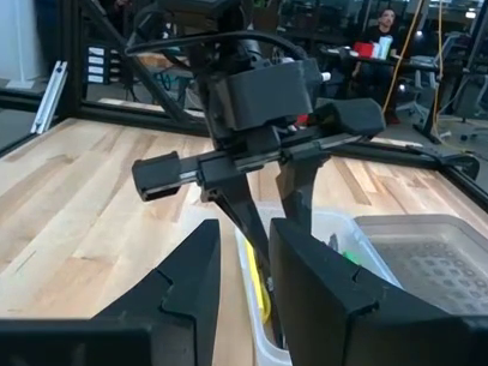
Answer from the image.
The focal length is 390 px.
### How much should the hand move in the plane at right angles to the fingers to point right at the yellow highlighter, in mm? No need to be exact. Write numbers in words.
twenty-nine millimetres right / one hundred sixty-nine millimetres down

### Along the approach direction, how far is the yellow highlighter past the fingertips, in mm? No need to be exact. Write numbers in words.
one hundred seventy-one millimetres

